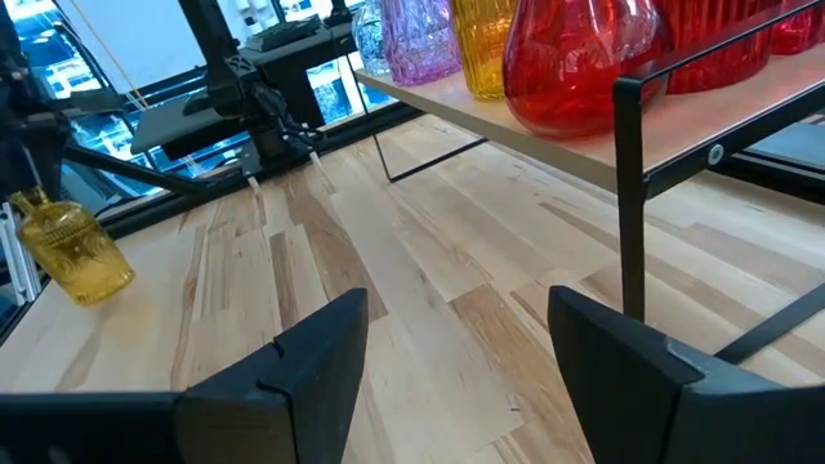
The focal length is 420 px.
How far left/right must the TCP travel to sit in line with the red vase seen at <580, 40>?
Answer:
Right: 5.1 centimeters
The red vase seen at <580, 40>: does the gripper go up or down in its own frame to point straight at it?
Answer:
Up
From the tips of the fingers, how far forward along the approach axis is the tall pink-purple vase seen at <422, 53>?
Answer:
26.2 centimeters
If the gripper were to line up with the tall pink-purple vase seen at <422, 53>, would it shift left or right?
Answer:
Left
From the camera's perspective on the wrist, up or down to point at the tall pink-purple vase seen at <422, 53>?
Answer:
Up
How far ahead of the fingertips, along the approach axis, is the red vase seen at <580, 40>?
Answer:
8.1 centimeters
